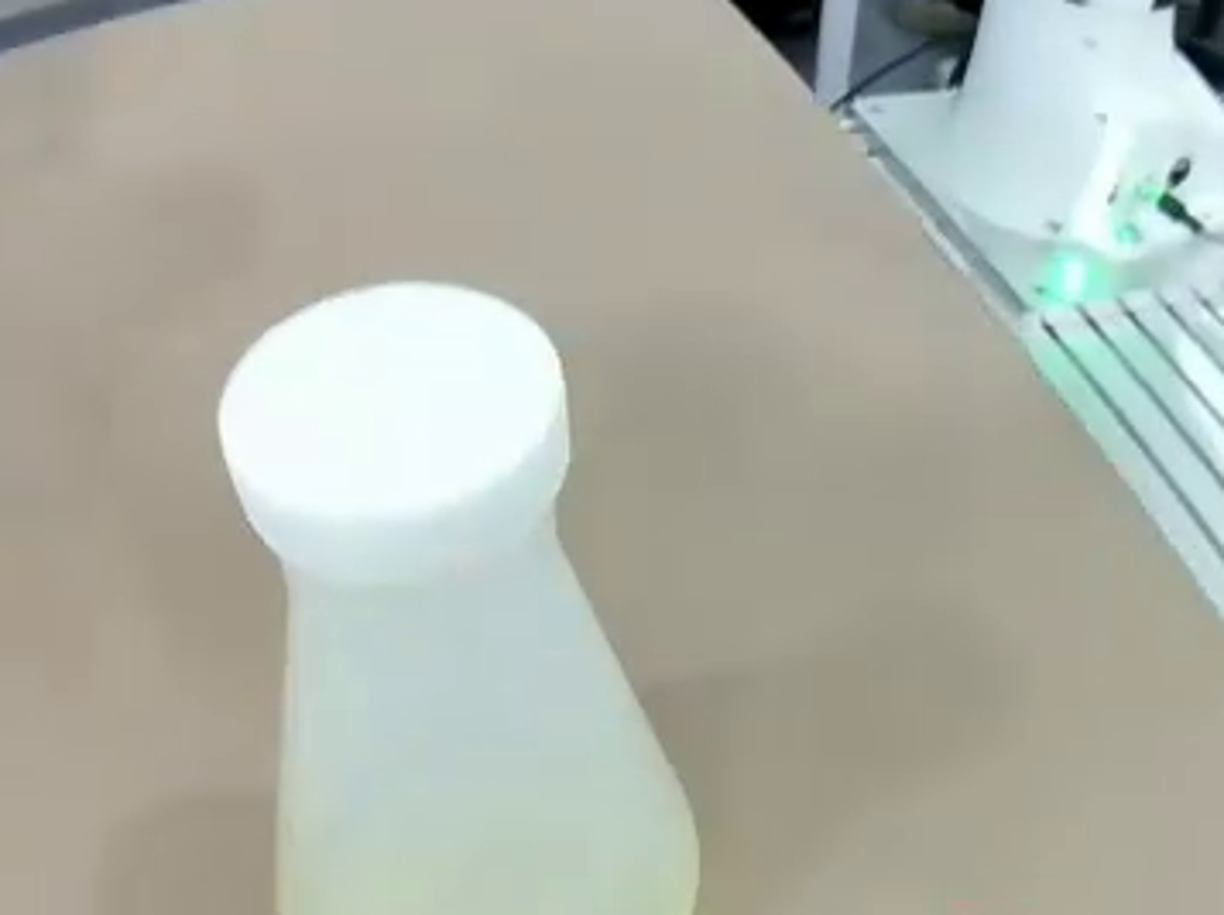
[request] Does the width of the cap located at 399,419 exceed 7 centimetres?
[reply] no
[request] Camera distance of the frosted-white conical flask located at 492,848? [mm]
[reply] Maybe 220 millimetres.
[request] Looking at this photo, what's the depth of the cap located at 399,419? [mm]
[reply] Maybe 173 millimetres.
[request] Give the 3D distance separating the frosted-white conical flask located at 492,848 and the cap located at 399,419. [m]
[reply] Roughly 0.085 metres.
